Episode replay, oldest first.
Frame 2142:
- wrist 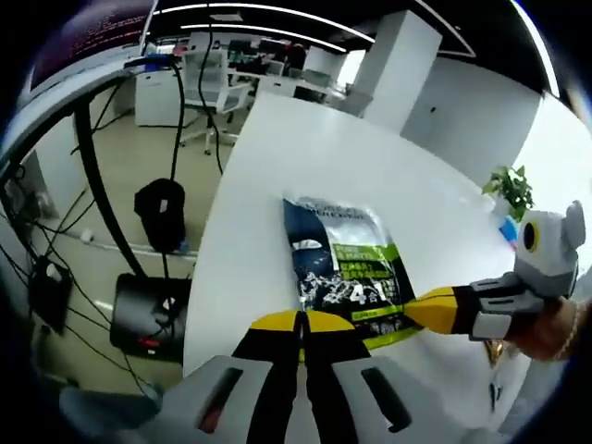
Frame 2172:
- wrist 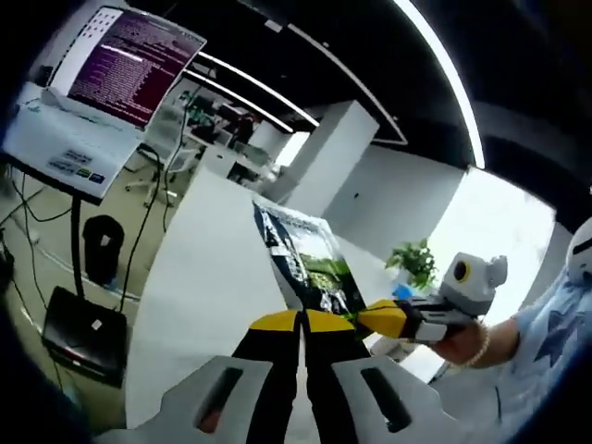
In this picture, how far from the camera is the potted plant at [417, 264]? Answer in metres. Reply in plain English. The camera sees the potted plant at [417, 264] at a depth of 1.120 m.
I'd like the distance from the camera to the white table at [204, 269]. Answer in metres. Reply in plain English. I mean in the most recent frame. The white table at [204, 269] sits 0.324 m from the camera.
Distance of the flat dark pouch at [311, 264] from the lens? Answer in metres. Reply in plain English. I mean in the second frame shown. The range from the camera to the flat dark pouch at [311, 264] is 0.177 m.
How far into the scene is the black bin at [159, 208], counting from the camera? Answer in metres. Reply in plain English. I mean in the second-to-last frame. The range from the camera to the black bin at [159, 208] is 0.817 m.
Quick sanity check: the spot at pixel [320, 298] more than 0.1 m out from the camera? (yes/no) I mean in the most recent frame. Yes.
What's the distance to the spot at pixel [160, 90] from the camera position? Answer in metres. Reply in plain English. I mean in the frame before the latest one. In camera coordinates, the spot at pixel [160, 90] has a depth of 1.358 m.
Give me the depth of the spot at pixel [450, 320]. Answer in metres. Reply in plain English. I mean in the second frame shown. The depth of the spot at pixel [450, 320] is 0.139 m.
